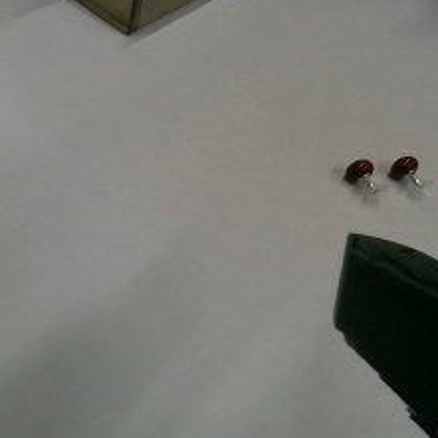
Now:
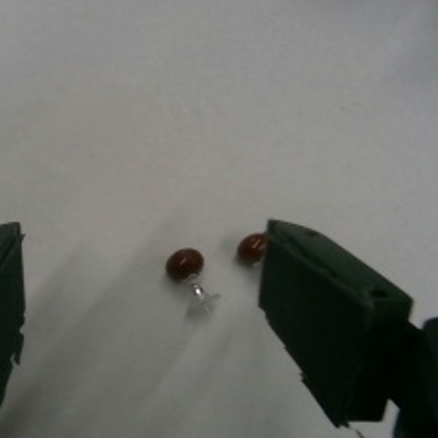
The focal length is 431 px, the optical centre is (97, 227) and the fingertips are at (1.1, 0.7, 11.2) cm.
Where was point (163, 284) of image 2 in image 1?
[345, 181]
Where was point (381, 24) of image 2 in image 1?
out of view
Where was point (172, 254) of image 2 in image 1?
[352, 163]
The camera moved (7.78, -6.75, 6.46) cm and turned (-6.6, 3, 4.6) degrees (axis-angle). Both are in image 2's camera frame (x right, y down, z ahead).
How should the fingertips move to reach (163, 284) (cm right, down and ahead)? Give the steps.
Match in image 1: (345, 181)
Lens distortion: small
Corrected for the turn = (345, 181) rotated by (6.6, -3, -4.6) degrees = (314, 113)
Disparity in y = 113 − 284 = -171 px
Pixels from centre = 113 − 227 = -114 px
Depth = (focal length × move down − pixels from centre × move ahead) / disparity = (431 × (-6.75) − (-114) × 6.46) / (-171) = (-2909.25 − (-736.44)) / (-171) = -2172.81 / (-171) = 12.7 cm
Right of the camera = (x − centre x) × depth / focal length = (163 − 97) × 12.7 / 431 = 1.9 cm
Down from the camera = (y − centre y) × depth / focal length = (284 − 227) × 12.7 / 431 = 1.7 cm
Offset = (right, down, depth) − fingertips = (1.9, 1.7, 12.7) − (1.1, 0.7, 11.2) = (0.8, 1.0, 1.5) cm
If I closed now, would that point be between the fingertips? maybe
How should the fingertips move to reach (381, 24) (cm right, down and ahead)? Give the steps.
Match in image 1: out of view, so can't triangulate
Depth by eye ≈ 20.2 cm
Right of the camera ≈ 13.5 cm
Down from the camera ≈ -9.6 cm
Offset = (right, down, depth) − fingertips = (13.5, -9.6, 20.2) − (1.1, 0.7, 11.2) = (12.4, -10.3, 9.0) cm
If I closed now, would that point be between the fingertips? no
